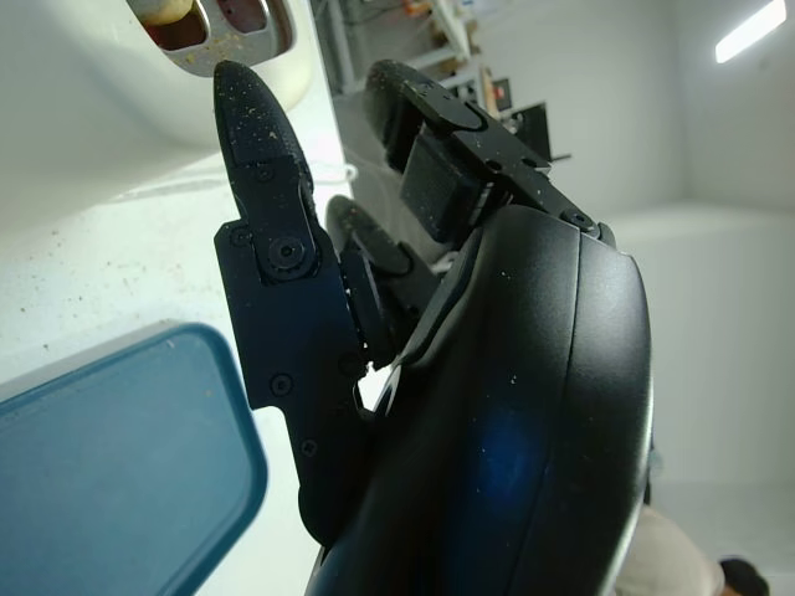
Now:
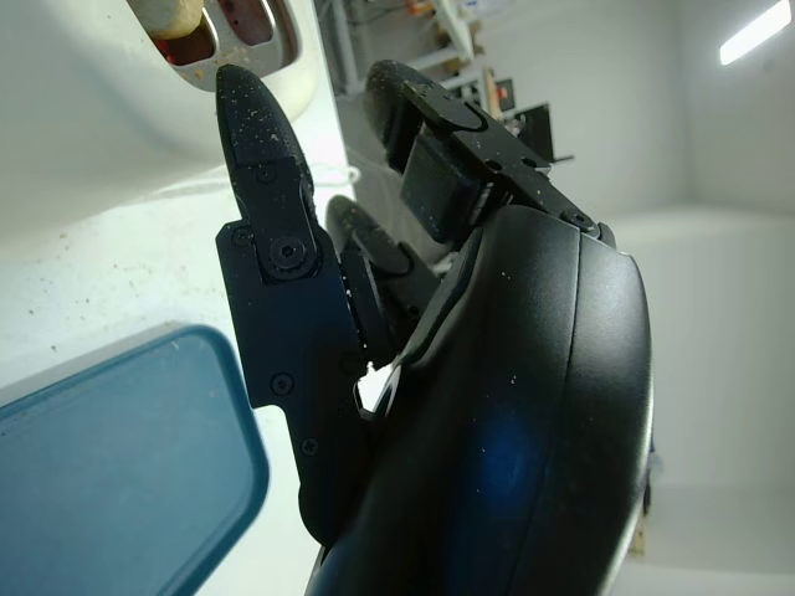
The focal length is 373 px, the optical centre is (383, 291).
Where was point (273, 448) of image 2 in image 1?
[272, 449]
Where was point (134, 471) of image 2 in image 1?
[130, 471]
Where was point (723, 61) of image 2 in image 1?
[719, 59]
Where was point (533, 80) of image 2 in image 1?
[529, 79]
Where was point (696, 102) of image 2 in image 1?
[692, 100]
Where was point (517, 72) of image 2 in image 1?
[514, 72]
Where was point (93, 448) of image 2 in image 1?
[87, 449]
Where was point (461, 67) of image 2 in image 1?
[458, 67]
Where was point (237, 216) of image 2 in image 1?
[236, 216]
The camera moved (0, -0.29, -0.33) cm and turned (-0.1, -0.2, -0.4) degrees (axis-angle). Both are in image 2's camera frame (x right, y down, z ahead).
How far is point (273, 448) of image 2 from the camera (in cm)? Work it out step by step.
Same point in image 1: (272, 449)
Lens distortion: small
Corrected for the turn = (272, 449) rotated by (0.1, 0.2, 0.4) degrees = (272, 447)
Parallax in x = 272 - 273 = -1 px, too small to triangulate
Depth ≈ 35.2 cm
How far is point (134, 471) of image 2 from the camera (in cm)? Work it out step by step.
Same point in image 1: (130, 471)
Lens distortion: small
Corrected for the turn = (130, 471) rotated by (0.1, 0.2, 0.4) degrees = (131, 468)
Parallax in x = 131 - 134 = -3 px, too small to triangulate
Depth ≈ 23.1 cm
